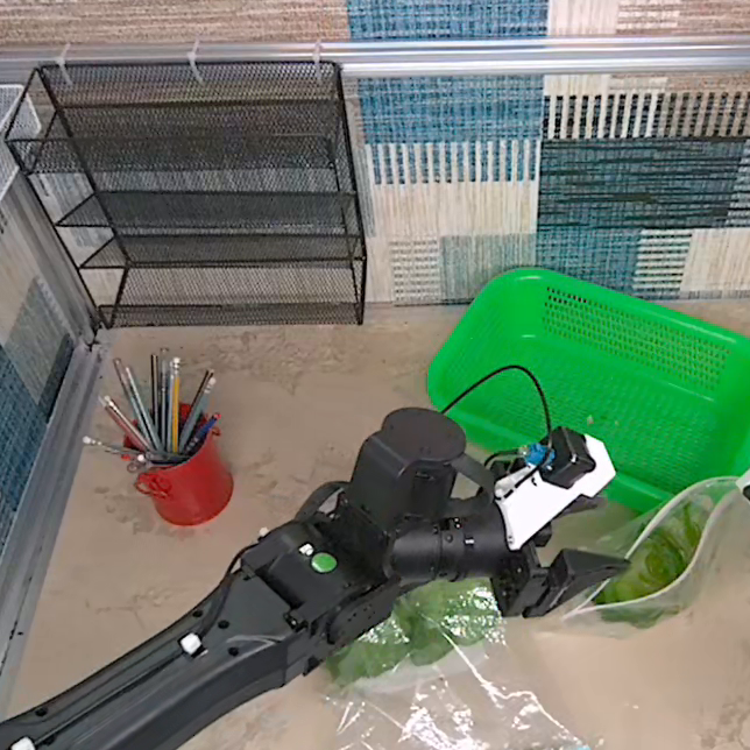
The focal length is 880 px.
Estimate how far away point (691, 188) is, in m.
1.131
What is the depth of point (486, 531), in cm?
62.4
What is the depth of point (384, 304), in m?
1.258
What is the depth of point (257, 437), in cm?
110.5
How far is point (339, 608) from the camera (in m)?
0.538
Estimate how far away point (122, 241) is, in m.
1.136
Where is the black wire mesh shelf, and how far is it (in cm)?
(181, 193), 111.4 cm
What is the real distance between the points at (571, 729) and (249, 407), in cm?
60.5
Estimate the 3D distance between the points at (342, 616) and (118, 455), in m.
0.483
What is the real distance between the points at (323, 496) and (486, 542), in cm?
11.8
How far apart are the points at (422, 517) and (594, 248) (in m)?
0.709
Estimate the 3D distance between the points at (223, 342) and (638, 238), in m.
0.579
